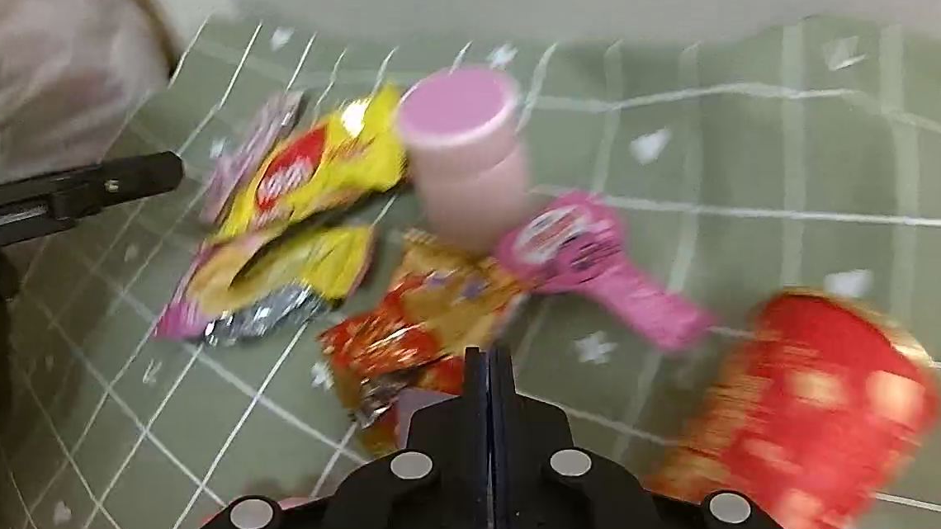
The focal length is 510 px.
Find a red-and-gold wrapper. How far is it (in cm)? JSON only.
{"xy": [420, 327], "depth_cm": 18.6}
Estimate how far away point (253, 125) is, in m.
0.336
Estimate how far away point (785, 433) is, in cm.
10.0
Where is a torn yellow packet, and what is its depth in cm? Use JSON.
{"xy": [289, 268], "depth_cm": 22.4}
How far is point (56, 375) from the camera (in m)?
0.231
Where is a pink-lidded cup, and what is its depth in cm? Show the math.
Location: (469, 154)
Endpoints: (409, 173), (525, 150)
Apparent span = √((525 − 409)² + (173 − 150)²) = 118 px
Real span ≈ 4.8 cm
Depth = focal length × real span ÷ apparent span = 510 × 4.8 ÷ 118 = 20.7 cm
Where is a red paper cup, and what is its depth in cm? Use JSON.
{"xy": [808, 410], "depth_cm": 9.9}
